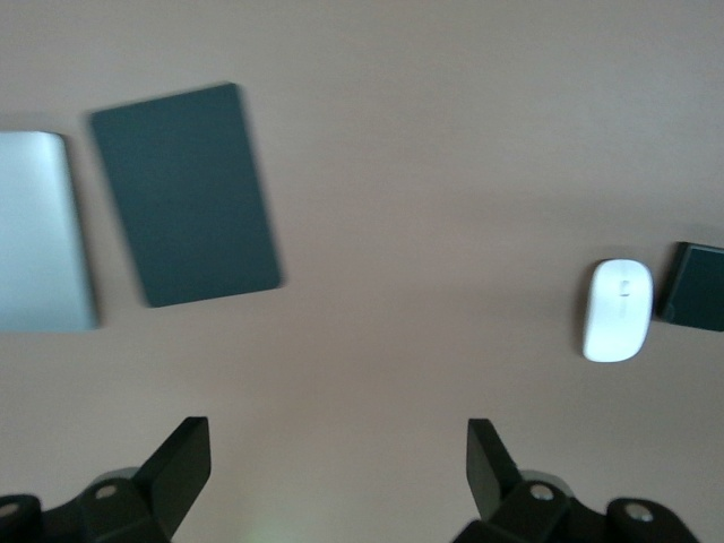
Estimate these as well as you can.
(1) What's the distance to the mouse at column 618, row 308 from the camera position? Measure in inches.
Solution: Its depth is about 17.4 inches.
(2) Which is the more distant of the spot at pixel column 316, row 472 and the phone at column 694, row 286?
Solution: I think the spot at pixel column 316, row 472.
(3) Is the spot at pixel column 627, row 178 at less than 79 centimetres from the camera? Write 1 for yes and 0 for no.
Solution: 1
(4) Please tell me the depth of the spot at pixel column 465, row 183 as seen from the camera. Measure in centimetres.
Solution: The camera is 43.5 centimetres from the spot at pixel column 465, row 183.
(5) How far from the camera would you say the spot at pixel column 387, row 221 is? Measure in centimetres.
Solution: About 44.7 centimetres from the camera.
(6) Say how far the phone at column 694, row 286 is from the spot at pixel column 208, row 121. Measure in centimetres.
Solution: Straight line: 51.5 centimetres.
